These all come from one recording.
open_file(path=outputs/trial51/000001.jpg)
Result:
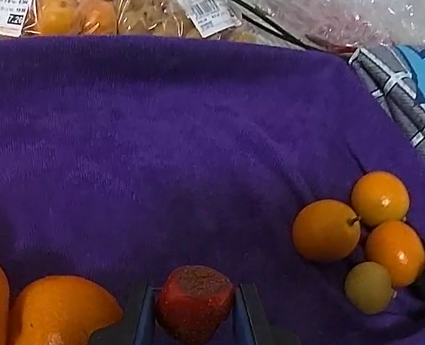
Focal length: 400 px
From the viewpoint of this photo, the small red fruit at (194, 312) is 4 in away.
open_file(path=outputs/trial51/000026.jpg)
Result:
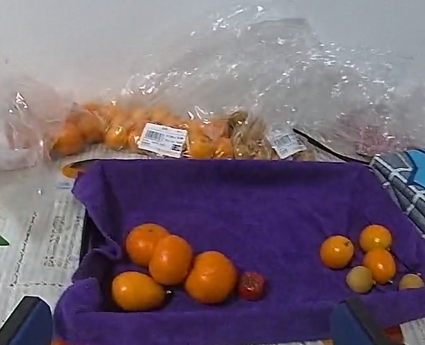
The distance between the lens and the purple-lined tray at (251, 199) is 18 in.
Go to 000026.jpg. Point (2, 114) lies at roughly 14 in from the camera.
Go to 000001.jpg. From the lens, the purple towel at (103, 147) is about 8 in away.
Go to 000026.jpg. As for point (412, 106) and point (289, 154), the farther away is point (412, 106).
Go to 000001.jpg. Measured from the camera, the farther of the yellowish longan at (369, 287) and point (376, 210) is point (376, 210).
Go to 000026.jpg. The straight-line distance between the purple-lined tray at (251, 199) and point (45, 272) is 9 in.
